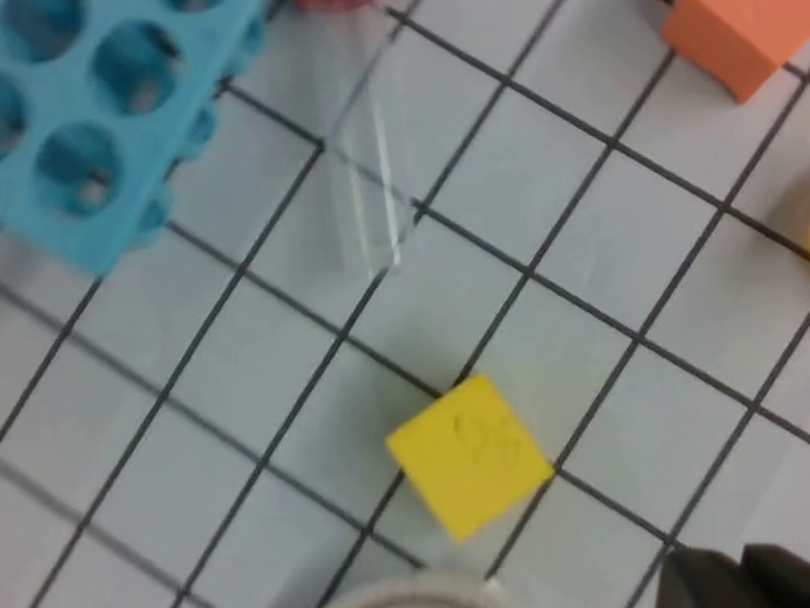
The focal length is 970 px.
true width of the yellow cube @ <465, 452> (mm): 36
